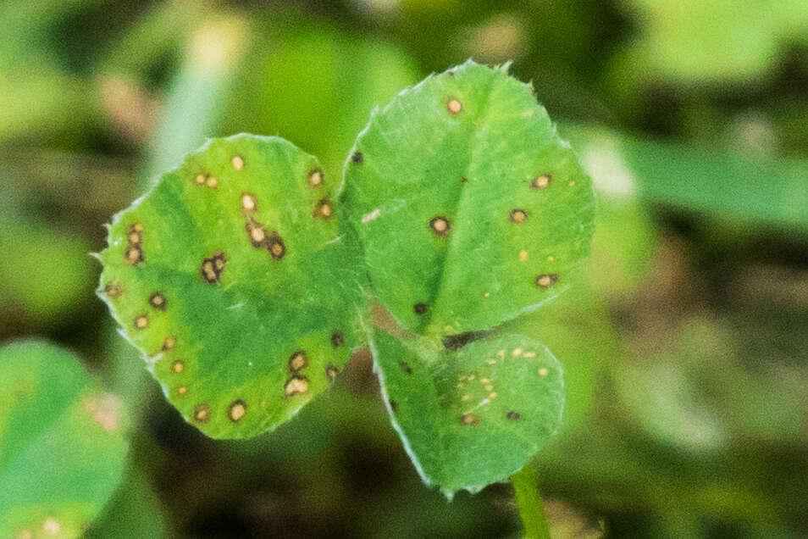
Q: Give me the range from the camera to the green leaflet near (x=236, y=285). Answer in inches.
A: 2.5 inches.
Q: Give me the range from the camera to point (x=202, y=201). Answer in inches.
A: 2.5 inches.
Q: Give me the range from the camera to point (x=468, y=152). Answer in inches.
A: 2.6 inches.
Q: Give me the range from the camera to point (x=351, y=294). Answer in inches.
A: 2.6 inches.
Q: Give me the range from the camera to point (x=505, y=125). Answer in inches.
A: 2.6 inches.
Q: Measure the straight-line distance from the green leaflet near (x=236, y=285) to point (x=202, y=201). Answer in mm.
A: Straight line: 5 millimetres.
